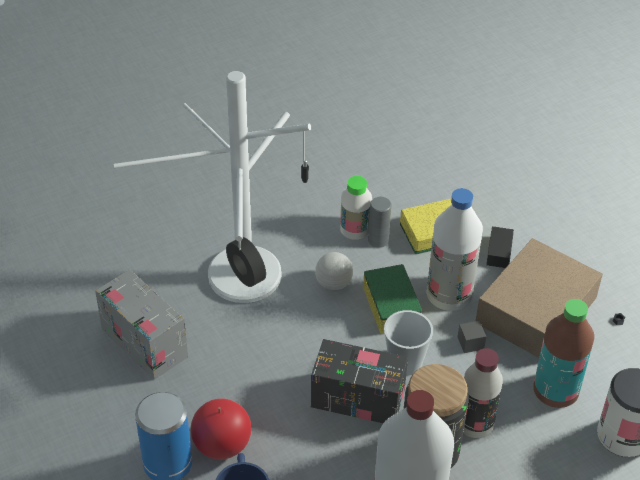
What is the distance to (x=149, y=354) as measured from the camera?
176.5 cm

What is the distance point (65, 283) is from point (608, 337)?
818 mm

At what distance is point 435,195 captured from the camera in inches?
81.34

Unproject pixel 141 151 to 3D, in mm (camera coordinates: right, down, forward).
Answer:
(-300, -149, 2129)

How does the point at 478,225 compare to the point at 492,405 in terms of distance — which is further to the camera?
the point at 478,225

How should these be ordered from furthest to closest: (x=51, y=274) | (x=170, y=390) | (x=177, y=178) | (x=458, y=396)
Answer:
(x=177, y=178)
(x=51, y=274)
(x=170, y=390)
(x=458, y=396)

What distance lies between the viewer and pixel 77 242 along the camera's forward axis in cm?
198.4

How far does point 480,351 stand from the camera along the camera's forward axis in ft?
5.442

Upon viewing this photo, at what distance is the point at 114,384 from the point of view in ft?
5.895

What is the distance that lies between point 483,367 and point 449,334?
22.4 cm

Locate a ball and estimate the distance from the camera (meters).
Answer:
(334, 271), 1.882 meters

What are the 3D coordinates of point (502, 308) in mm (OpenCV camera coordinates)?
(263, 99, 1828)

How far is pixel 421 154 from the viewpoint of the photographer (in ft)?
6.998

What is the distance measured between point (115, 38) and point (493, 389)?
1.067 m

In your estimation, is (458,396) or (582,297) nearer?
(458,396)

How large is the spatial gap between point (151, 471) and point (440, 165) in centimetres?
75.0

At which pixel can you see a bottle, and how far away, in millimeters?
(454, 253), 1807 millimeters

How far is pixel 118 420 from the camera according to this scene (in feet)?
5.757

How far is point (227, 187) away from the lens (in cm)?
207.3
